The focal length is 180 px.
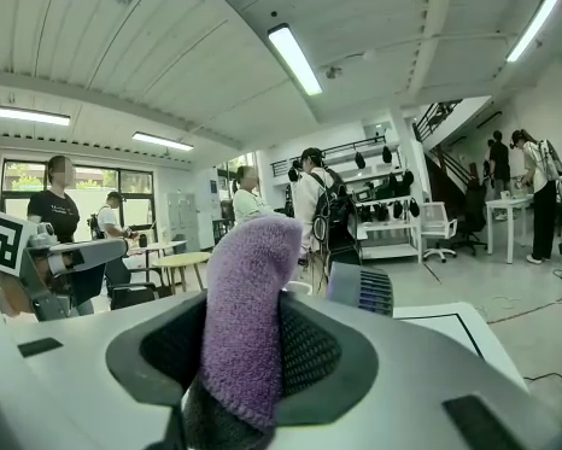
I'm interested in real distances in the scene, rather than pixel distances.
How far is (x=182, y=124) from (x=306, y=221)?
2.854 metres

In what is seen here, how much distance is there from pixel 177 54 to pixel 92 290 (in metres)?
2.351

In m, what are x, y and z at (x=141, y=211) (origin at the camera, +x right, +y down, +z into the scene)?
(-3.542, -0.261, 3.798)

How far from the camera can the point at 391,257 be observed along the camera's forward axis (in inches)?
112.37

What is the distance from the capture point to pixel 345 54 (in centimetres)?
175.4

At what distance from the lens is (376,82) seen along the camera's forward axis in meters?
2.395

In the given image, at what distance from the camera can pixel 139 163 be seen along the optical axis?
353.2 centimetres

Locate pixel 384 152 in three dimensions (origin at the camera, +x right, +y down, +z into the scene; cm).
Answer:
(160.3, -104.0, 254.0)

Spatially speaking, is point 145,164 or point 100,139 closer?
point 100,139

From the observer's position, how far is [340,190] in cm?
126.9

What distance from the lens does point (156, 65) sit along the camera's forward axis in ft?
4.159

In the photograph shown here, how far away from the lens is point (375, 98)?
9.472 feet

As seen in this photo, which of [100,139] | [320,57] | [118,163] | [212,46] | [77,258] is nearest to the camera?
[77,258]

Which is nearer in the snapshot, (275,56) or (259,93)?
(275,56)

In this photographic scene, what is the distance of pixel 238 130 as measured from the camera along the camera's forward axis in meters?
3.468

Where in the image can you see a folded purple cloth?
(245, 309)

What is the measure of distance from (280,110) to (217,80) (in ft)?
4.452

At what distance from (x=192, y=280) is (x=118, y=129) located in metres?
3.121
